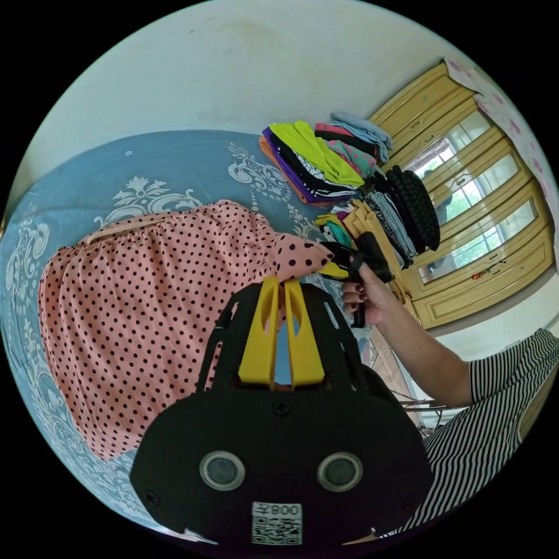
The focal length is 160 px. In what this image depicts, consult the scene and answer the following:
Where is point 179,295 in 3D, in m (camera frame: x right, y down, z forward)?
(-0.216, 0.023, 0.304)

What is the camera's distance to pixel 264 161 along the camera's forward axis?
2.239ft

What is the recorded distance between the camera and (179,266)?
32.4cm

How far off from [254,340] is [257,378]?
2.0 centimetres

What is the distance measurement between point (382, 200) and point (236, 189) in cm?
83.6

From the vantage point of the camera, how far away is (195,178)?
442mm

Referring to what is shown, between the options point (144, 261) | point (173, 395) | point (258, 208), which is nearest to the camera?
point (173, 395)

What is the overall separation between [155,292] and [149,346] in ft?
0.362

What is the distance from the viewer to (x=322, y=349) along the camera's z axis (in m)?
0.073

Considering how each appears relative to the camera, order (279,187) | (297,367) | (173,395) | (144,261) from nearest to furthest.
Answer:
(297,367)
(173,395)
(144,261)
(279,187)

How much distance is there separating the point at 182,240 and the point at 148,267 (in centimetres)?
10.5

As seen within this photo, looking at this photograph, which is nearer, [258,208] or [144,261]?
[144,261]

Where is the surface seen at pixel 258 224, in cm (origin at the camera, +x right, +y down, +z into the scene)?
(-6.8, -16.9, 44.2)

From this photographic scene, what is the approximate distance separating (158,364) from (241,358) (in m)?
0.293

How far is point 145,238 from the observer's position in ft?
0.967

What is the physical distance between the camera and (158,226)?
1.054 ft

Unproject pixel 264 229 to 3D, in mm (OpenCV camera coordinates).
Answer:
(-51, -156, 445)

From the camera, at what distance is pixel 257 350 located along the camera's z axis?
0.072 meters

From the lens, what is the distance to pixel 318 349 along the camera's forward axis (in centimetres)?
7.4

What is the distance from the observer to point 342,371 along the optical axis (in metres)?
0.063

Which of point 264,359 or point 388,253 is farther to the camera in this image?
point 388,253

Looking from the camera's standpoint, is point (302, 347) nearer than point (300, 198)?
Yes
